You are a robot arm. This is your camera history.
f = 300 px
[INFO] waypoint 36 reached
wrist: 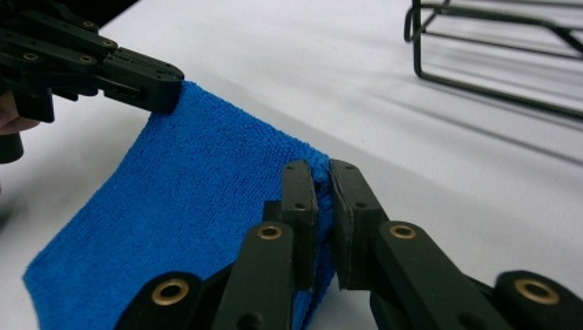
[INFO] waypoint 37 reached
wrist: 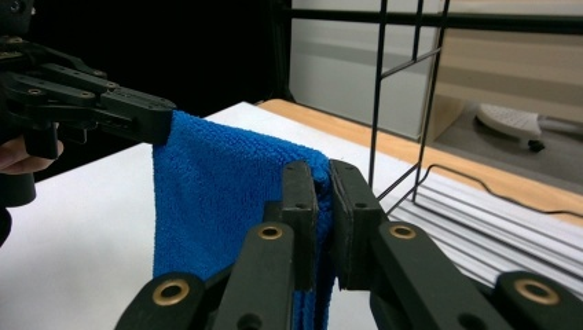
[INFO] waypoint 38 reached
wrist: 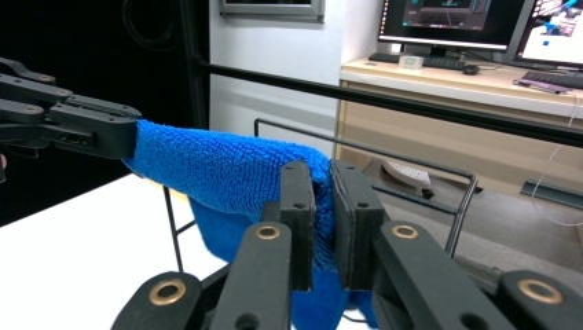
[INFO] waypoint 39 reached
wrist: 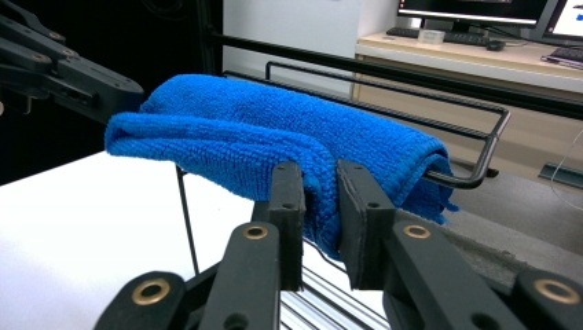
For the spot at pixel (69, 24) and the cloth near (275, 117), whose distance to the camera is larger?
The spot at pixel (69, 24)
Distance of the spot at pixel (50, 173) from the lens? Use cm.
55.7 cm
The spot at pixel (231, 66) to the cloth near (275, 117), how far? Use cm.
184.5 cm
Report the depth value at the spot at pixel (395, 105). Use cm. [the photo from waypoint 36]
18.7 cm
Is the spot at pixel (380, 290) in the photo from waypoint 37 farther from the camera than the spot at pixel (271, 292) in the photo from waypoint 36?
Yes
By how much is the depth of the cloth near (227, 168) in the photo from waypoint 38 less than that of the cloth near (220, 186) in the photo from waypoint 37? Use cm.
2.7 cm
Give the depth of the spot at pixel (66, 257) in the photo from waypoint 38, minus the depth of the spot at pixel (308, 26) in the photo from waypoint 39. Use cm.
-95.8 cm
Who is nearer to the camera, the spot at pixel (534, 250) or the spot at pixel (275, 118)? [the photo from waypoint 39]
The spot at pixel (275, 118)
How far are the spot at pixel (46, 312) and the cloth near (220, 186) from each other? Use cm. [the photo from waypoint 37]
27.5 cm
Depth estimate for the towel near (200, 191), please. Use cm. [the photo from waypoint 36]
16.6 cm
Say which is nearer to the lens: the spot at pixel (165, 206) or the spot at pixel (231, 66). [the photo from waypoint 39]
The spot at pixel (165, 206)
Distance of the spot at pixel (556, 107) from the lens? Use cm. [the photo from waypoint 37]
112.4 cm
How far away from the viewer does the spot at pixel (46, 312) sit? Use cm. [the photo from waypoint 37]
29.2 cm
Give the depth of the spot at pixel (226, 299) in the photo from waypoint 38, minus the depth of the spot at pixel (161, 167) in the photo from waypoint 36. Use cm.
-13.0 cm
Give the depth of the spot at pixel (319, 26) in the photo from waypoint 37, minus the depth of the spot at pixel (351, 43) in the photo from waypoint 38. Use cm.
27.8 cm
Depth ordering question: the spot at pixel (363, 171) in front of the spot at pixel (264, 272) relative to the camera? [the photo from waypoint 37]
No
